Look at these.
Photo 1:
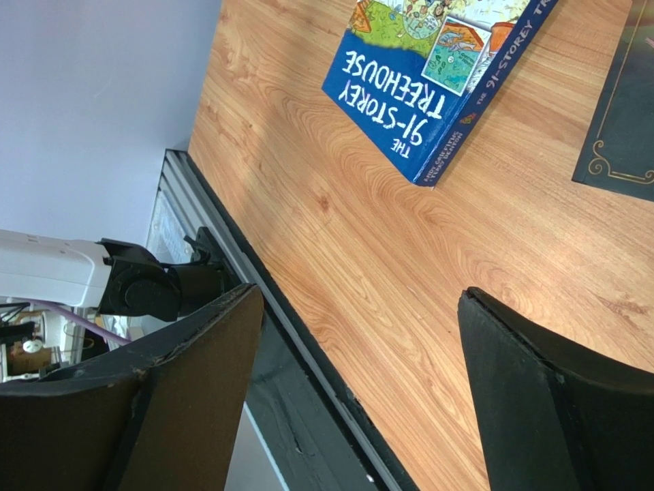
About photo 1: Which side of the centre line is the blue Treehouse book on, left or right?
right
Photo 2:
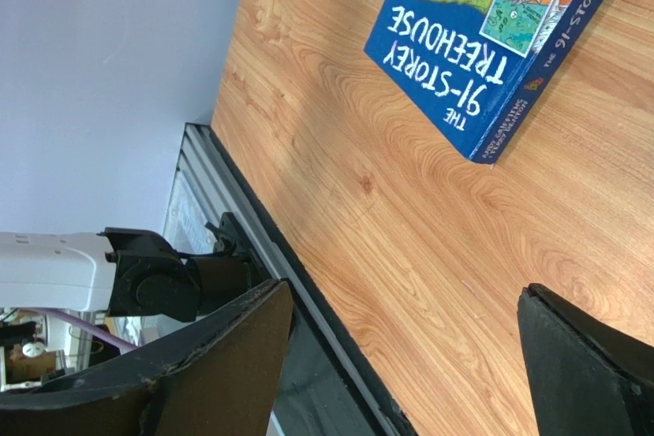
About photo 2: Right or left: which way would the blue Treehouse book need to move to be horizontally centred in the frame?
left
